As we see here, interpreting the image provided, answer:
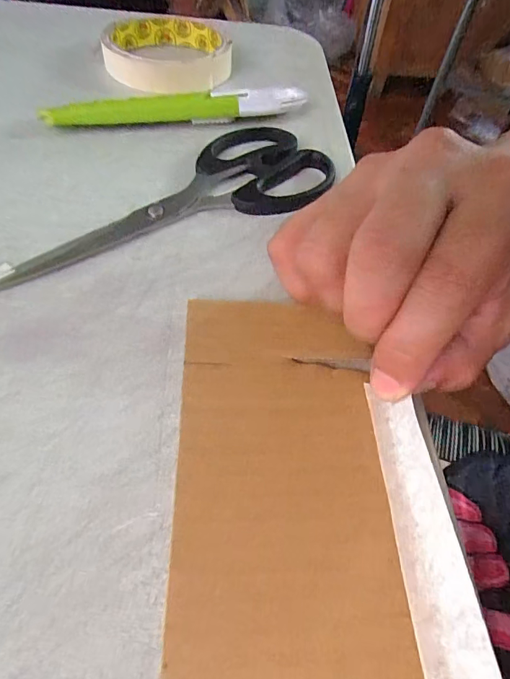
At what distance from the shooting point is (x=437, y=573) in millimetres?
115

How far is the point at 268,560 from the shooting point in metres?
0.12

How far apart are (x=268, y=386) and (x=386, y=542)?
0.06 metres

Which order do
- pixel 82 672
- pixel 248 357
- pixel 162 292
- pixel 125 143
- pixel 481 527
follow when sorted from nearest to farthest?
pixel 82 672, pixel 248 357, pixel 162 292, pixel 125 143, pixel 481 527

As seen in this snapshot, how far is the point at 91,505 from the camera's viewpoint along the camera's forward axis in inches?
4.95

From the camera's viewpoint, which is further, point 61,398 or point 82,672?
point 61,398

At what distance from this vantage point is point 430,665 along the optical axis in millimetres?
105

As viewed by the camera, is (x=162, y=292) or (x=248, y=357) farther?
(x=162, y=292)

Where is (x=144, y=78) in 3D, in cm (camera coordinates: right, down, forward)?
(-7.5, -17.7, 28.0)

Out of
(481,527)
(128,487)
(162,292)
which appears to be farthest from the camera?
(481,527)

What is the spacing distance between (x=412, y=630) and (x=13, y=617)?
0.326ft

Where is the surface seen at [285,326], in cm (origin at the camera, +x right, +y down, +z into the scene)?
(1.2, -0.5, 16.3)

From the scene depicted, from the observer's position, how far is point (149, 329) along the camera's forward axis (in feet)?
0.54

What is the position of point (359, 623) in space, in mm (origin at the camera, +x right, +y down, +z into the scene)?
(26, 71, 109)

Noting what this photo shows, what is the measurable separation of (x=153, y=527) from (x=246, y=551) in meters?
0.03

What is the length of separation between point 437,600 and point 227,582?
55mm

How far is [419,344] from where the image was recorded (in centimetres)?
12.7

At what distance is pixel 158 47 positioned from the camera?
12.60 inches

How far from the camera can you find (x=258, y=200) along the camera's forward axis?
0.686 ft

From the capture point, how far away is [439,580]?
11.4 centimetres

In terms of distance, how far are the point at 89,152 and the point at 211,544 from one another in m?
0.21

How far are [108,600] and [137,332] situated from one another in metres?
0.09

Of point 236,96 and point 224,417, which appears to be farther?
point 236,96
